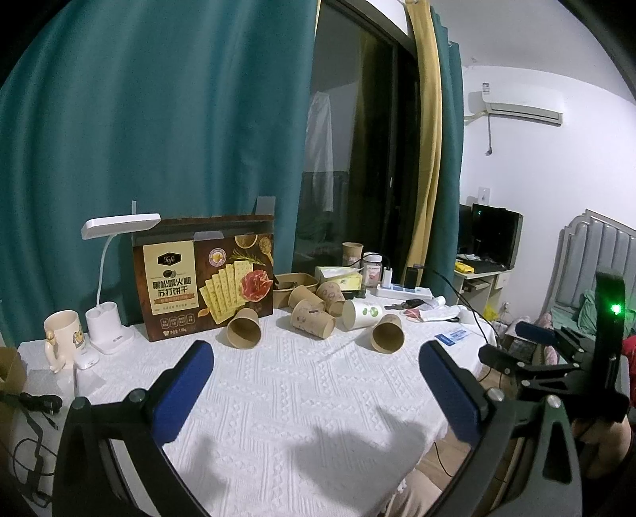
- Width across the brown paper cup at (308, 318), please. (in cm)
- Close to 5.9cm.
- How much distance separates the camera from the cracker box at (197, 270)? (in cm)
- 47.6cm, roughly.
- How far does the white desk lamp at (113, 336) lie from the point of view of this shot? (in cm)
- The white desk lamp at (113, 336) sits about 39.2cm away.
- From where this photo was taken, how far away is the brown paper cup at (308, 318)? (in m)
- Looks like 0.531m.
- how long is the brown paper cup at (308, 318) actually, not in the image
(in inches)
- It comes to about 3.9in.
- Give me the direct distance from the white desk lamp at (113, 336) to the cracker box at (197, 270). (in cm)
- approx 26.0cm
